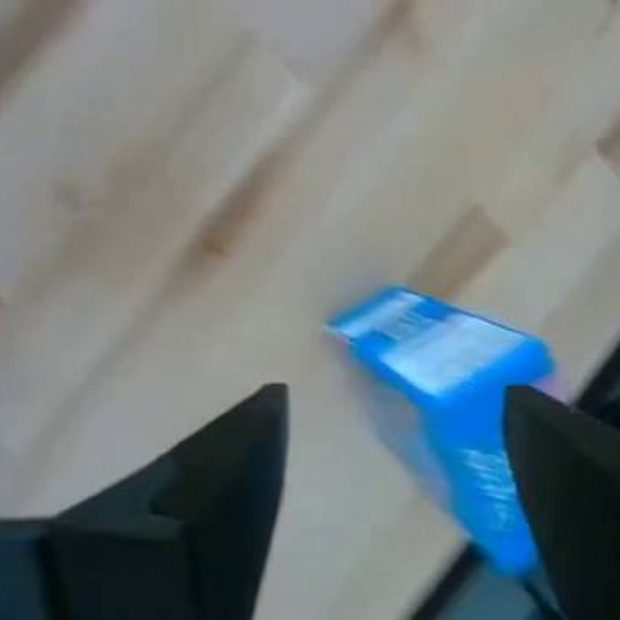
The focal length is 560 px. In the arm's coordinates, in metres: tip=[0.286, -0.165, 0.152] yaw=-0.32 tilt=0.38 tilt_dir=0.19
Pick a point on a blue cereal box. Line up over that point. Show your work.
Blue cereal box: at (443, 353)
Going straight down, the gripper lands at: (260, 300)
Offset right in the image ≈ 0.046 m
Offset up in the image ≈ -0.008 m
Image right, in the arm's axes = (cos(yaw), sin(yaw)) = (cos(-0.32), sin(-0.32)) = (0.949, -0.315)
Image up, in the arm's axes = (-sin(yaw), cos(yaw)) = (0.315, 0.949)
Move = offset right × image right + offset up × image up = 0.046 × (0.949, -0.315) + (-0.008) × (0.315, 0.949) = (0.041, -0.022) m
New position = tip + move = (0.286, -0.165) + (0.041, -0.022) = (0.327, -0.187) m
Distance to move = √(0.041² + (-0.022)²) = 0.047 m
Lined up before moving (within 0.02 m)? 0.047 ≥ 0.02, so no
